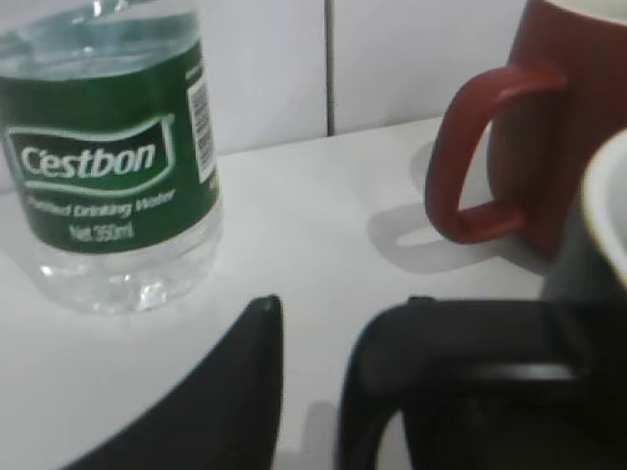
Is the fingertip distance to the handle @ (365, 397) shorter than 77 millimeters?
yep
